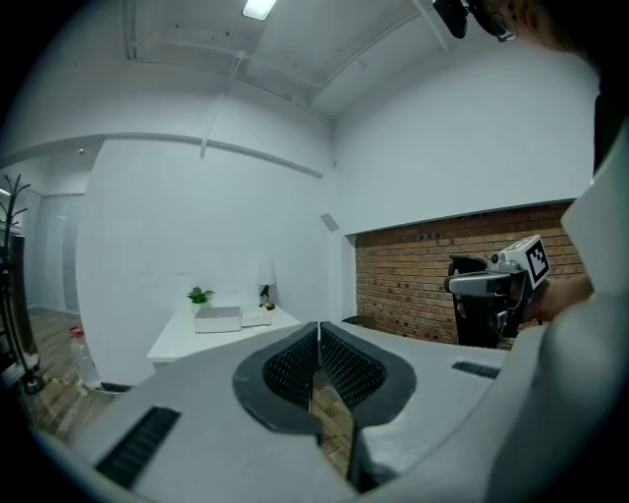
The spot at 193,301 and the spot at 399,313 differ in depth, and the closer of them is the spot at 193,301.
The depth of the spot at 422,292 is one hundred seven centimetres.
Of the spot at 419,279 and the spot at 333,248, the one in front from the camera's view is the spot at 419,279.
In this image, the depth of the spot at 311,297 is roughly one hundred fifty-one centimetres.
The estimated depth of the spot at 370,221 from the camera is one hundred thirty-four centimetres.
